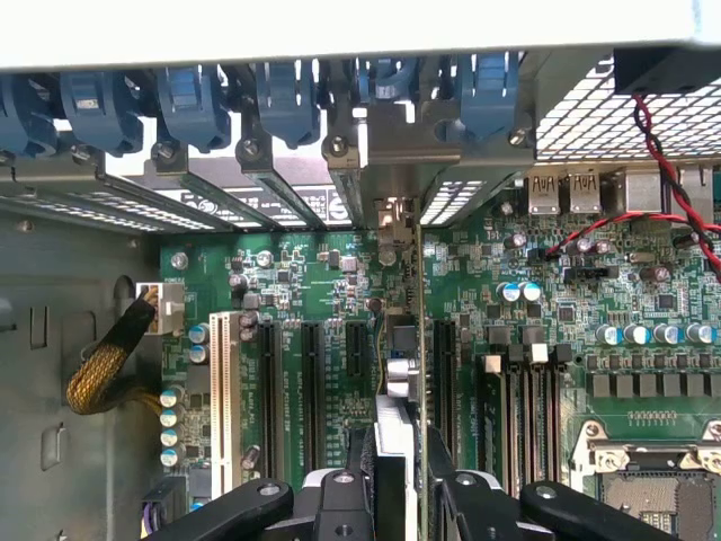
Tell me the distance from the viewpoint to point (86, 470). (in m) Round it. 0.17
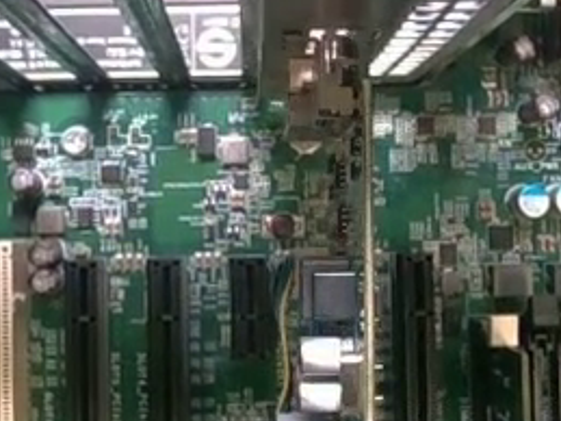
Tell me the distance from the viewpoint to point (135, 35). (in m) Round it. 0.17
